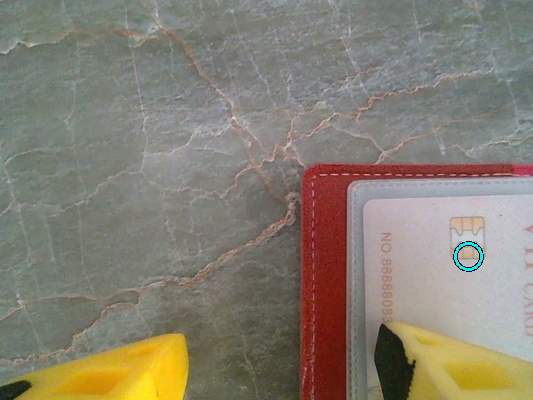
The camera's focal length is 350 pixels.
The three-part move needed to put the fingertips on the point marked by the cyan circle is 5.0 centimeters right, 2.1 centimeters up and 1.0 centimeters forward.
